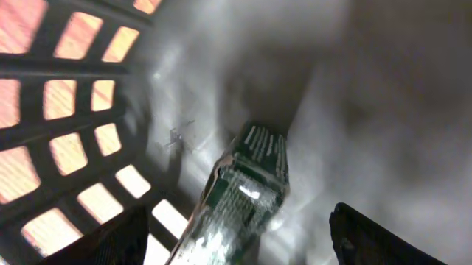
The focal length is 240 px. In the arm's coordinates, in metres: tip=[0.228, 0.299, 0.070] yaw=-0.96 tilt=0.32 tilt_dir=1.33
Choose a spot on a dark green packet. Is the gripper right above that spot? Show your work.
Dark green packet: pixel (247, 185)
Where the gripper would land: (235, 217)
Offset right in the picture ≈ 0.006 m
Offset up in the picture ≈ 0.019 m
Picture right, in the arm's axes = (cos(yaw), sin(yaw)) = (cos(-0.96), sin(-0.96)) = (0.574, -0.819)
Picture up, in the arm's axes = (-sin(yaw), cos(yaw)) = (0.819, 0.574)
Move = offset right × picture right + offset up × picture up = 0.006 × (0.574, -0.819) + 0.019 × (0.819, 0.574) = (0.019, 0.006) m
Goal = tip + move = (0.228, 0.299) + (0.019, 0.006) = (0.247, 0.305) m
Length of the move = √(0.019² + 0.006²) = 0.01992 m
Lined up (within 0.02 m)? 0.01992 < 0.02, so yes
